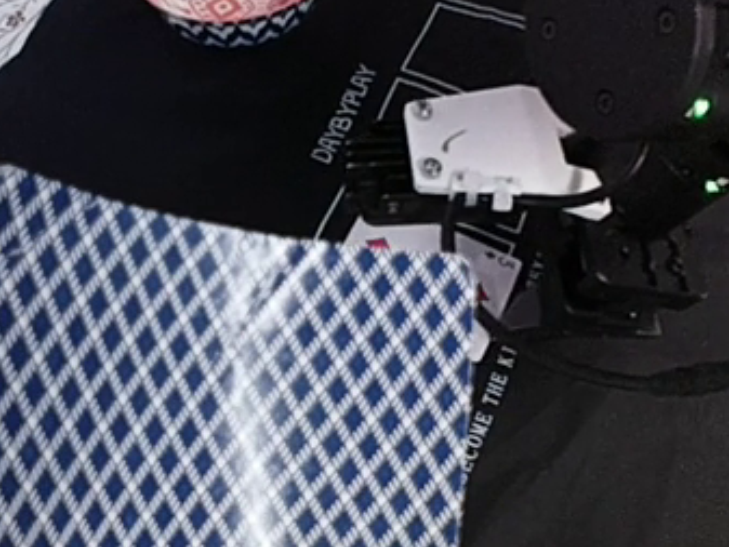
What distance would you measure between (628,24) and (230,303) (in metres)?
0.137

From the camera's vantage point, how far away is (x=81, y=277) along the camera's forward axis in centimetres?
6.6

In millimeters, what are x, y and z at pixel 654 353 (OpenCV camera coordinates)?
(144, 40, 348)

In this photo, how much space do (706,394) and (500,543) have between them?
12.7 centimetres

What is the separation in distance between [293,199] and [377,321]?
30.9 centimetres

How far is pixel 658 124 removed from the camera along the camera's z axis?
165 millimetres

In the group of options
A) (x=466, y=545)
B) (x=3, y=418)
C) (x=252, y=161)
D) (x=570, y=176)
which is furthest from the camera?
(x=252, y=161)

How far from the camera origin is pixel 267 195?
38.5cm

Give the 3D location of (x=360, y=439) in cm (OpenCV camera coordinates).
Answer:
(0.0, 1.8, 7.8)

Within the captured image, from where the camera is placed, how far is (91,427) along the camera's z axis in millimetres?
65

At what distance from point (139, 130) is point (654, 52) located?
315 mm

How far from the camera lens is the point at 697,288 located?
27.9cm

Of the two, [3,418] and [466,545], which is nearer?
[3,418]

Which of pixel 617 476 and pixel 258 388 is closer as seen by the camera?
pixel 258 388

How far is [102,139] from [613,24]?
31.5cm

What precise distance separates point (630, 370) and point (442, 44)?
223 millimetres

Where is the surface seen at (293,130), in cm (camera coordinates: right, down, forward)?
(-3.9, -8.0, 40.5)

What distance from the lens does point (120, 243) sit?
6.8 cm

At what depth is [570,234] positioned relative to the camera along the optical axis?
26.5 centimetres

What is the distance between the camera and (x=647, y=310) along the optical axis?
290 mm

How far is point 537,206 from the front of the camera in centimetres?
26.9

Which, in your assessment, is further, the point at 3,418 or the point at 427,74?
the point at 427,74

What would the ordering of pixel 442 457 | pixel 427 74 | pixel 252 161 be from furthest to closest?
pixel 427 74 > pixel 252 161 > pixel 442 457
